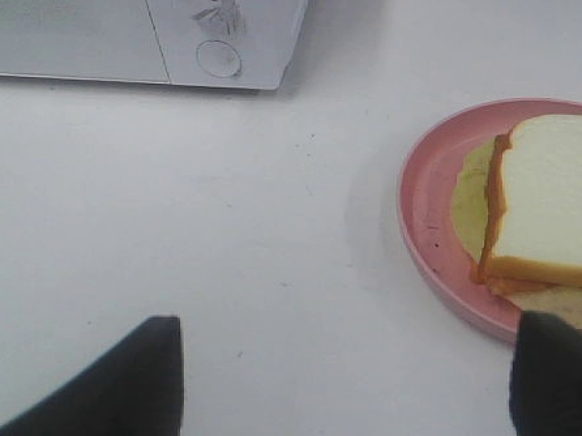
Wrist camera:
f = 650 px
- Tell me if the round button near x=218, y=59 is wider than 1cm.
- Yes.
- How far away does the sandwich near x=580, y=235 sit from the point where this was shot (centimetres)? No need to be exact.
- 38cm.
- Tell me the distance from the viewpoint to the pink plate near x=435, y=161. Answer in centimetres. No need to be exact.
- 47cm.
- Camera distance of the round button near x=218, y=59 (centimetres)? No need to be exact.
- 52cm.
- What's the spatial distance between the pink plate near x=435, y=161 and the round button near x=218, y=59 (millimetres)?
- 191mm.
